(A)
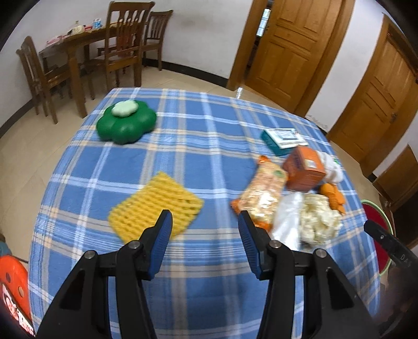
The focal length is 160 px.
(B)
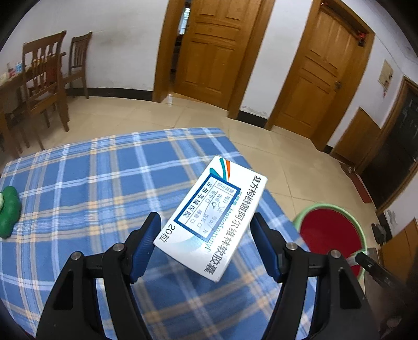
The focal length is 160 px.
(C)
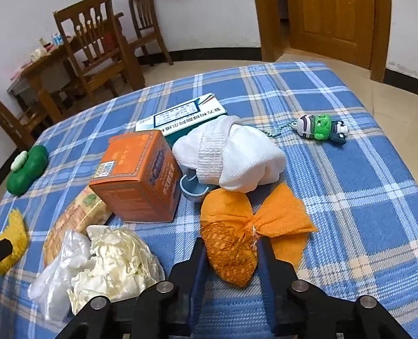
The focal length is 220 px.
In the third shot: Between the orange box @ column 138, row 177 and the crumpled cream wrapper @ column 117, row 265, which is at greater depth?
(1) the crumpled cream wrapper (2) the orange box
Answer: (2) the orange box
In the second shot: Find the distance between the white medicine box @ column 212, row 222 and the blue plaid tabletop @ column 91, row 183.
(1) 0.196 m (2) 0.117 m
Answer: (1) 0.196 m
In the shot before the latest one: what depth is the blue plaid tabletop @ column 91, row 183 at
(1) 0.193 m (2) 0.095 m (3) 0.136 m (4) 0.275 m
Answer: (1) 0.193 m
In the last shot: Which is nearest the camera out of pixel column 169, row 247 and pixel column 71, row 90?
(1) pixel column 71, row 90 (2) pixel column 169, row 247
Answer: (2) pixel column 169, row 247
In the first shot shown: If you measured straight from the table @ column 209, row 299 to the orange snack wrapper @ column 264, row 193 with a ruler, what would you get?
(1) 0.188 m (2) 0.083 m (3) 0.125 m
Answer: (3) 0.125 m
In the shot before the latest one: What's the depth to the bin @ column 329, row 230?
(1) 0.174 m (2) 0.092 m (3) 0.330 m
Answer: (3) 0.330 m
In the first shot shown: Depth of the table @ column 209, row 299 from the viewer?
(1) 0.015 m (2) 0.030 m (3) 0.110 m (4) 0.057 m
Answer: (3) 0.110 m
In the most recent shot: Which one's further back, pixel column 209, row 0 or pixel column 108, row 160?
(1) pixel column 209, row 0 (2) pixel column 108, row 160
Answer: (1) pixel column 209, row 0
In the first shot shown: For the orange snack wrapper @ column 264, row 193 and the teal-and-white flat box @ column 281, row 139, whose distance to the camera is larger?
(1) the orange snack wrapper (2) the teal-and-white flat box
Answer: (2) the teal-and-white flat box
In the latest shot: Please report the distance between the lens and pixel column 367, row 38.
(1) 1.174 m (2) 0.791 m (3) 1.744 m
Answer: (1) 1.174 m
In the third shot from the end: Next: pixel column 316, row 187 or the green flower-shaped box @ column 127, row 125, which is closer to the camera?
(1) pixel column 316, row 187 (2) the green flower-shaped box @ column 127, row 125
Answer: (2) the green flower-shaped box @ column 127, row 125
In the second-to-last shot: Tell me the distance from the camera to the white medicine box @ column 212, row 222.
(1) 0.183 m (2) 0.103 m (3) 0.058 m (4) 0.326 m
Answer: (2) 0.103 m
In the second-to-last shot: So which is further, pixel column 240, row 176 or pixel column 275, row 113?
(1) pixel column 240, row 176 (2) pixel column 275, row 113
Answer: (2) pixel column 275, row 113
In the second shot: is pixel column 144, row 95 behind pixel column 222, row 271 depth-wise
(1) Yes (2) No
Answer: (1) Yes
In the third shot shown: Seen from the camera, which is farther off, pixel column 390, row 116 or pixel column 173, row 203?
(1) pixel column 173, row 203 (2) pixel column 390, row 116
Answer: (2) pixel column 390, row 116
